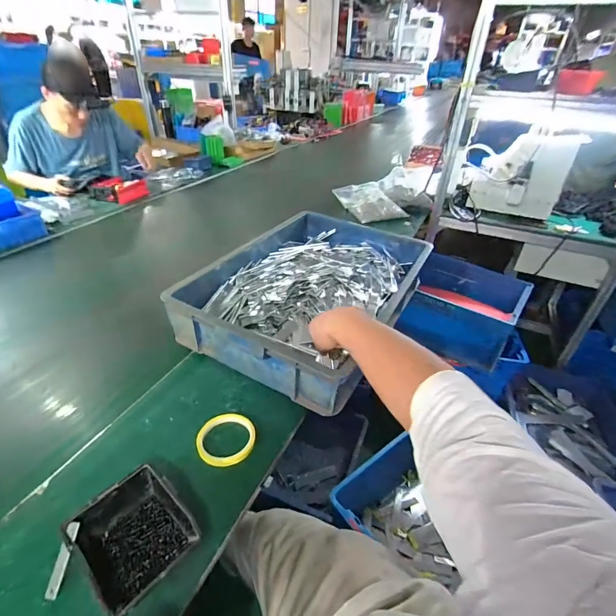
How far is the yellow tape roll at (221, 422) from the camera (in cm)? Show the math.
Edge pixels: (195, 439), (256, 439)
Physical span ≈ 10.3 cm
Apparent span = 256 − 195 = 61 px
Focal length ≈ 350 px
Depth = focal length × physical span / apparent span = 350 × 10.3 / 61 = 59.1 cm
